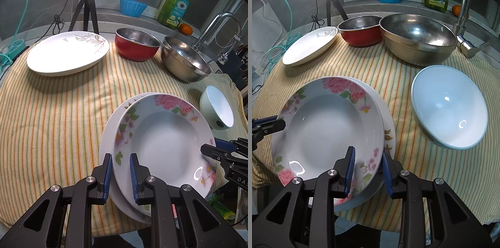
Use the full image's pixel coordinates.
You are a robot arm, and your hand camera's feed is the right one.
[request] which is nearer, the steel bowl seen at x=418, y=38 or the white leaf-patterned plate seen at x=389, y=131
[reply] the white leaf-patterned plate
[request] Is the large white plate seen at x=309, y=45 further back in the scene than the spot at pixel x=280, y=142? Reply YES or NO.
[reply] YES
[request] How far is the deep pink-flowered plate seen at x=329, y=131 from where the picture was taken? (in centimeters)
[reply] 15.6 cm
